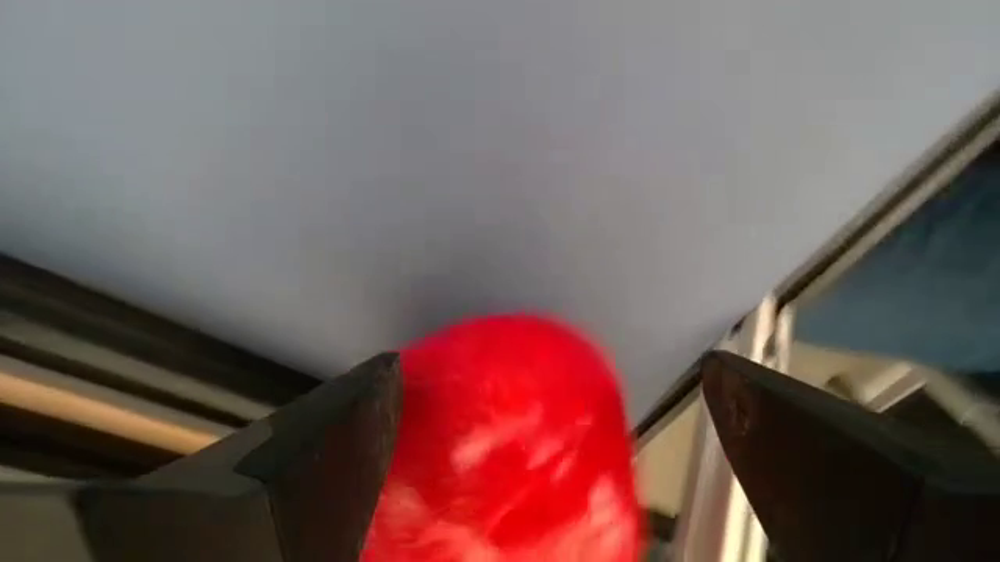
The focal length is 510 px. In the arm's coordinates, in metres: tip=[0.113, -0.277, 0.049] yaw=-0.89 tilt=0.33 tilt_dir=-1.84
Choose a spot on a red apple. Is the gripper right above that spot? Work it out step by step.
Red apple: pixel (508, 437)
Spot straight below the gripper: (502, 244)
Offset right in the picture ≈ -0.008 m
Offset up in the picture ≈ -0.023 m
Picture right, in the arm's axes = (cos(yaw), sin(yaw)) = (cos(-0.89), sin(-0.89)) = (0.629, -0.777)
Picture up, in the arm's axes = (-sin(yaw), cos(yaw)) = (0.777, 0.629)
Move = offset right * picture right + offset up * picture up = -0.008 * (0.629, -0.777) + (-0.023) * (0.777, 0.629) = (-0.023, -0.008) m
New position = tip + move = (0.113, -0.277) + (-0.023, -0.008) = (0.090, -0.285) m
Length of the move = sqrt((-0.023)^2 + (-0.008)^2) = 0.024 m
Lined up (within 0.02 m)? 0.024 >= 0.02, so no
